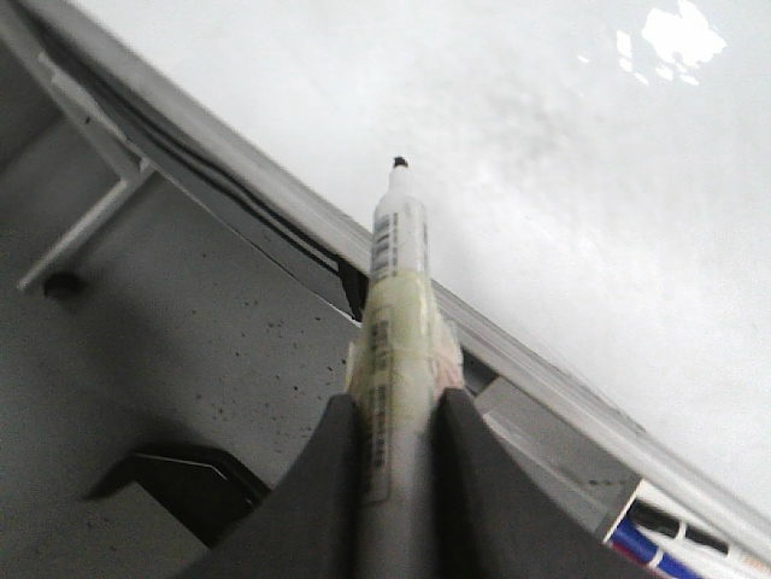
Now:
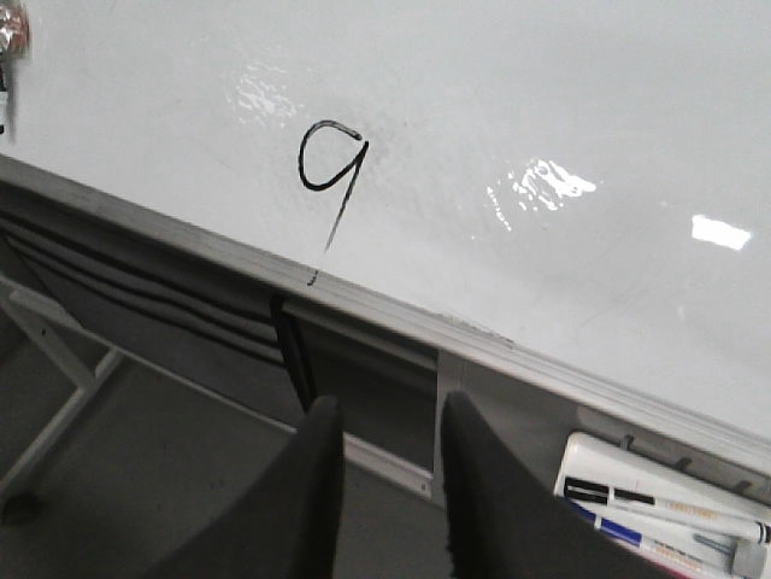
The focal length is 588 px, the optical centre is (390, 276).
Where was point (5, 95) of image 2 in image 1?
out of view
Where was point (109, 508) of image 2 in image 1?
[146, 302]
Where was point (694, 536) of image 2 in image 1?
out of view
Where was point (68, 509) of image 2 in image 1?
[107, 294]
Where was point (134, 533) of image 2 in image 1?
[168, 331]
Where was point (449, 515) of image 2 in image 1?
on the gripper
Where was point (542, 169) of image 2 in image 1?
out of view
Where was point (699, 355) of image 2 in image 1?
out of view
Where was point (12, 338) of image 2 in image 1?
[59, 105]
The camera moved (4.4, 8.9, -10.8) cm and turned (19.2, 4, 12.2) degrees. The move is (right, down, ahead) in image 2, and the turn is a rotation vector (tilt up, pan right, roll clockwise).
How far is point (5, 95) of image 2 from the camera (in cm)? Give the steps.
In image 1: out of view, so can't triangulate
Depth by eye ~ 44.3 cm
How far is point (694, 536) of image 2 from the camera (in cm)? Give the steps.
In image 1: out of view, so can't triangulate
Depth by eye ~ 43.3 cm
